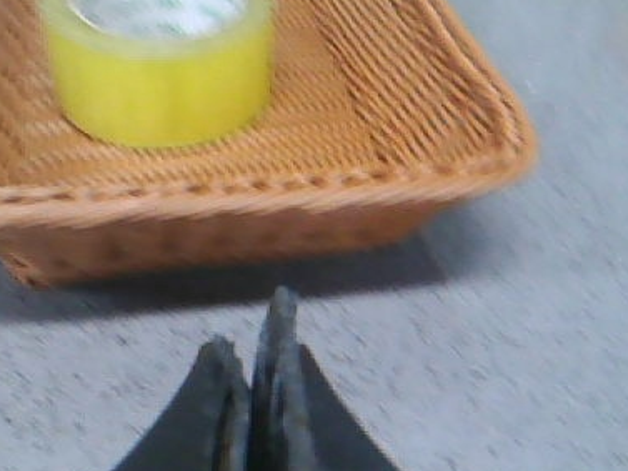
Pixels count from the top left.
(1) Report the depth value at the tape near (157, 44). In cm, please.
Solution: About 35.3 centimeters.
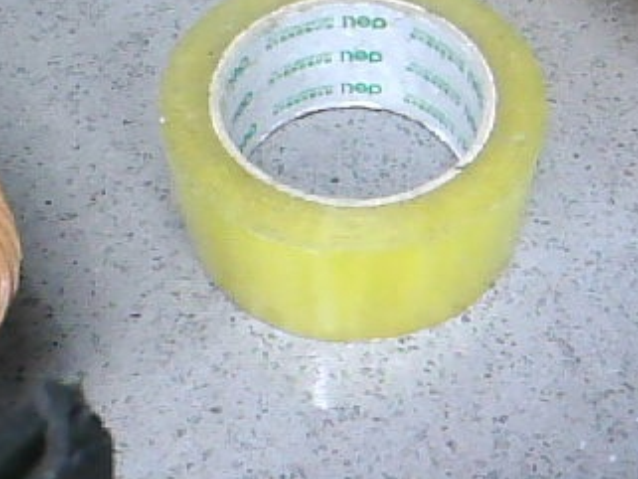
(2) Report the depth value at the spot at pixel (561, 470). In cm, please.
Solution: About 26.1 centimeters.
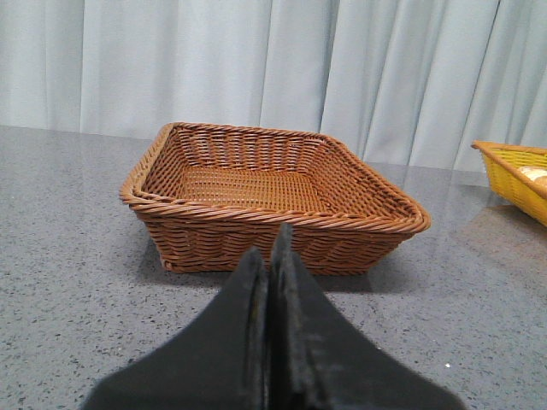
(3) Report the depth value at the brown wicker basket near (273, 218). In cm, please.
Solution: About 29.1 centimeters.
